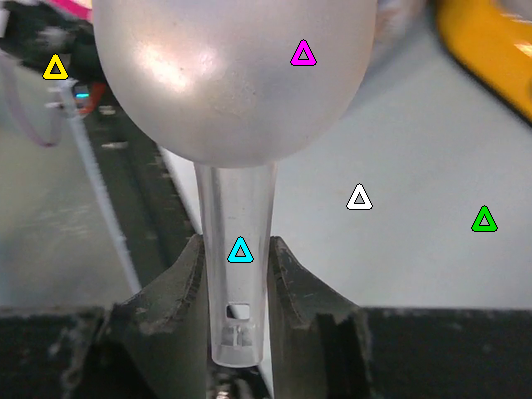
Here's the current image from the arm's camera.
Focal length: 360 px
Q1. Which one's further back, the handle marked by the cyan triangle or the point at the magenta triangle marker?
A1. the handle marked by the cyan triangle

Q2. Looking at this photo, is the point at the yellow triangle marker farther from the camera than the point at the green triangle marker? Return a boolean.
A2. true

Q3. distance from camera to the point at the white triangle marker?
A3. 39.6 centimeters

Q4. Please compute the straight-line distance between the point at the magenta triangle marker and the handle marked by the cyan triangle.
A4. 7.9 centimeters

